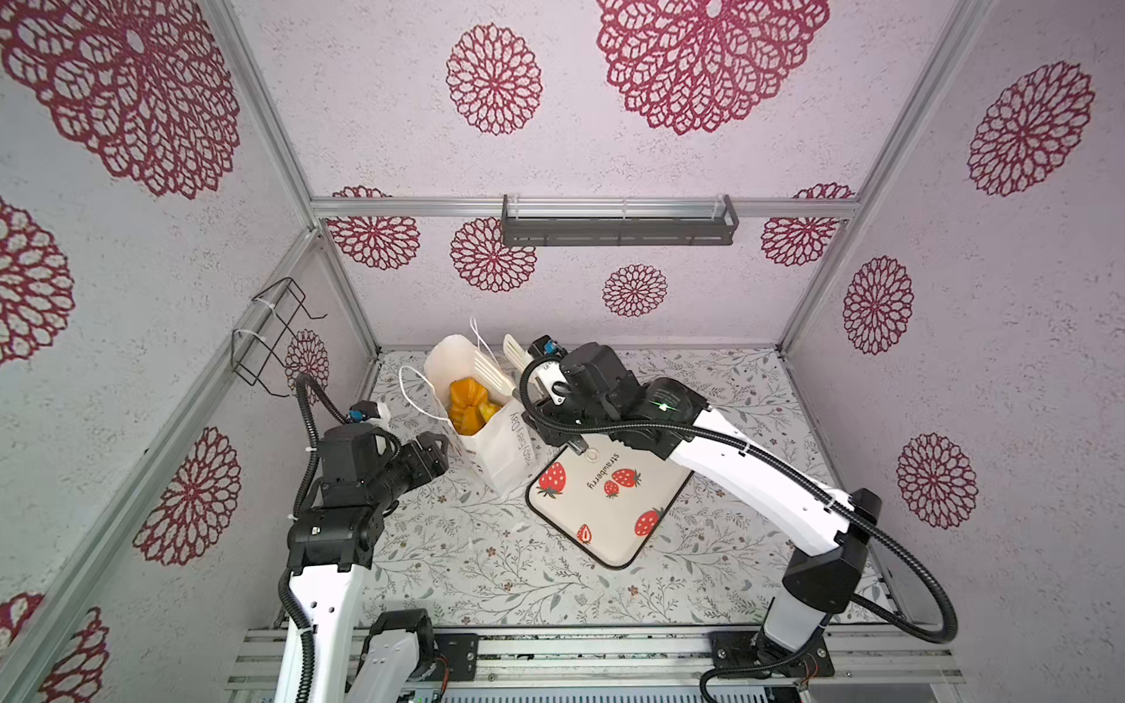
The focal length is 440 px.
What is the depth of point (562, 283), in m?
1.128
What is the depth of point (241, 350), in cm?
73.0
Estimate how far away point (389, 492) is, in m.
0.575
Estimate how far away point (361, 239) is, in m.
1.020
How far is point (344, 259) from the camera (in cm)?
105.8
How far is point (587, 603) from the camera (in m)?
0.818
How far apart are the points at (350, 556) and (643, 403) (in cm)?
35.2
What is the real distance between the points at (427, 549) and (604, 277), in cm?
76.1
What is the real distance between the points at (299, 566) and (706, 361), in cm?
105.5
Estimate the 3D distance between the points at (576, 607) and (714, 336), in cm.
84.1
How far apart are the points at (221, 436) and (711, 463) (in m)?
0.776
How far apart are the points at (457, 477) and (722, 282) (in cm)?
82.1
